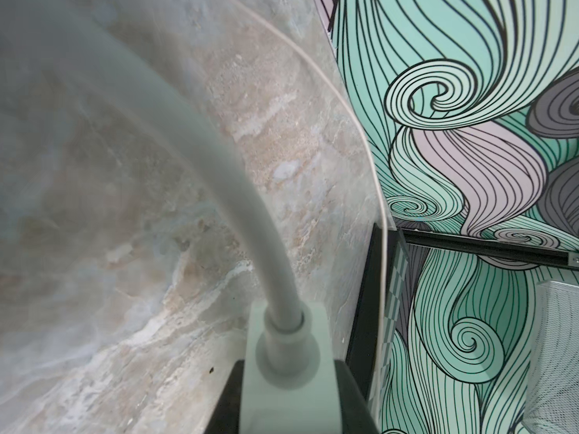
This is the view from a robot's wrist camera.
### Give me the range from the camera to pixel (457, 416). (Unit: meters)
0.584 m, roughly.

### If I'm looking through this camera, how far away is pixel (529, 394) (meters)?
Roughly 0.501 m from the viewpoint.

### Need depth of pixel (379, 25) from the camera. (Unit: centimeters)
Roughly 26.1 cm.

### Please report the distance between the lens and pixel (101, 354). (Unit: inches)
That's 4.2 in.

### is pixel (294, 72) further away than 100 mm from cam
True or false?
true

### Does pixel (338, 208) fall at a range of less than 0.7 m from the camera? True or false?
true

